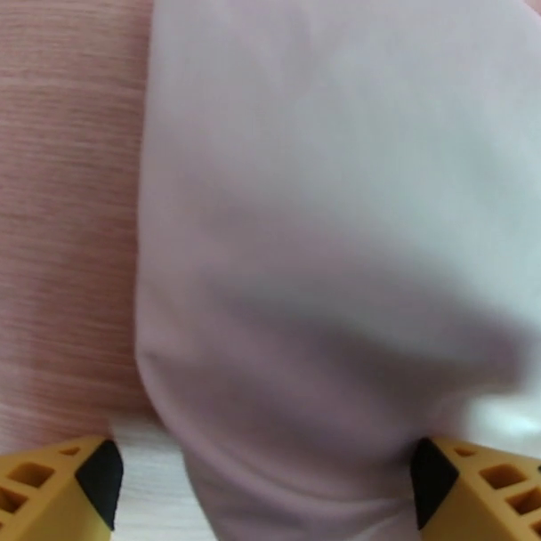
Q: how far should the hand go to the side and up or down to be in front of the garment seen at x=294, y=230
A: right 5 millimetres, up 55 millimetres
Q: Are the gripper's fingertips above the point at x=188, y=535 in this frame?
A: yes
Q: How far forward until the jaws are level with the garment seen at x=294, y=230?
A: ~23 millimetres
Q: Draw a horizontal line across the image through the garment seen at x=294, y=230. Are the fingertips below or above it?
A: below
